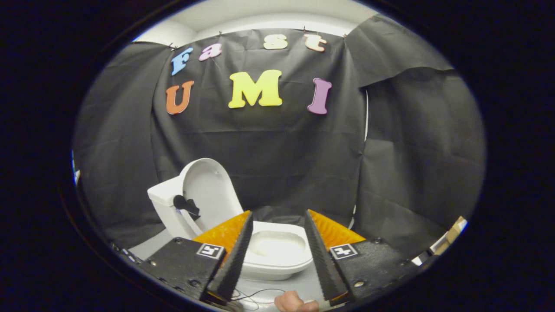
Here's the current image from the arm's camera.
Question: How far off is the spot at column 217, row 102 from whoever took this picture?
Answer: I'd say 36 inches.

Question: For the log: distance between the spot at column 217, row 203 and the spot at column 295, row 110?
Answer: Roughly 33 inches in a straight line.

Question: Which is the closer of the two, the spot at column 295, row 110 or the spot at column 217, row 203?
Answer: The spot at column 217, row 203 is closer to the camera.

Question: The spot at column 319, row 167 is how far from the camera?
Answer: Close to 43 inches.

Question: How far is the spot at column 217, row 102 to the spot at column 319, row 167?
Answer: That's roughly 40 inches.

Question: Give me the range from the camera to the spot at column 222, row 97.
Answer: Roughly 35 inches.

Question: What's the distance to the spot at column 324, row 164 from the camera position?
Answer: The camera is 42 inches from the spot at column 324, row 164.

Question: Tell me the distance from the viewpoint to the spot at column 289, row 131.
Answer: Close to 39 inches.

